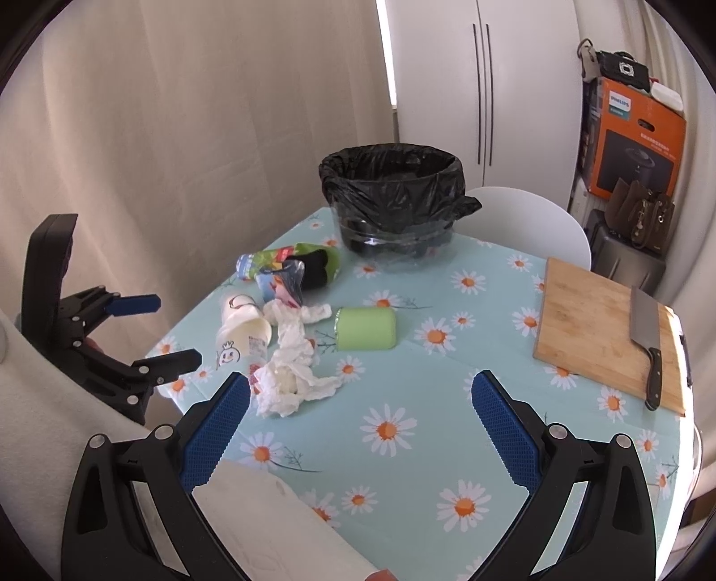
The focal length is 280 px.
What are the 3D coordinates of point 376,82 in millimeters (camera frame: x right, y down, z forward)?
(95, -1061, 1056)

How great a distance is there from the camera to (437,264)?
1.632 feet

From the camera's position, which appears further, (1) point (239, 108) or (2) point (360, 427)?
(1) point (239, 108)

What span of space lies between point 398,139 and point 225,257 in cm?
120.0

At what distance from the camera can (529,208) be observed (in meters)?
0.549

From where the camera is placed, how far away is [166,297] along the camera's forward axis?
0.604 meters

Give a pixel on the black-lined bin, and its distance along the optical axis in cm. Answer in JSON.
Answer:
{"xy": [394, 197], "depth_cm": 37.0}

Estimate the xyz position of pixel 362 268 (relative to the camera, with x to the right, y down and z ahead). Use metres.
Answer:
(0.009, -0.053, 0.518)

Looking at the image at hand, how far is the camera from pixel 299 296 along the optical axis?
1.410ft

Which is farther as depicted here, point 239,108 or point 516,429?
point 239,108

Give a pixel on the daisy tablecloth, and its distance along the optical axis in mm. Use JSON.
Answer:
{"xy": [403, 447], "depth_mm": 276}

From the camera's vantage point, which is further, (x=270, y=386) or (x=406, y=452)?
(x=270, y=386)

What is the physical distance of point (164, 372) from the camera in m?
0.142

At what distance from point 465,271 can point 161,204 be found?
700 millimetres

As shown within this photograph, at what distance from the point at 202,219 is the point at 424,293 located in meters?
0.600

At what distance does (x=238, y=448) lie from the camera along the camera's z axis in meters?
0.290

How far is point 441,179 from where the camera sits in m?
0.363

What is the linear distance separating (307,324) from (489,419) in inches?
14.37

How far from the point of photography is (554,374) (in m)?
0.299
